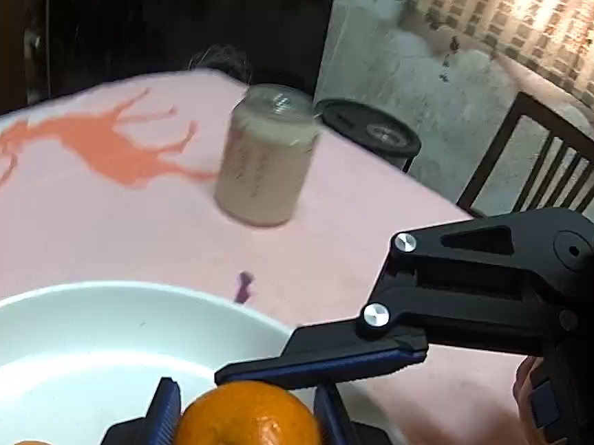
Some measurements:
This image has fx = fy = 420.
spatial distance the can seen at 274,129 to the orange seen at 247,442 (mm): 218
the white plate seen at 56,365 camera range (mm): 187
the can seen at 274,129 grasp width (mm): 60
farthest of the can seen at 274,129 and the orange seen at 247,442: can
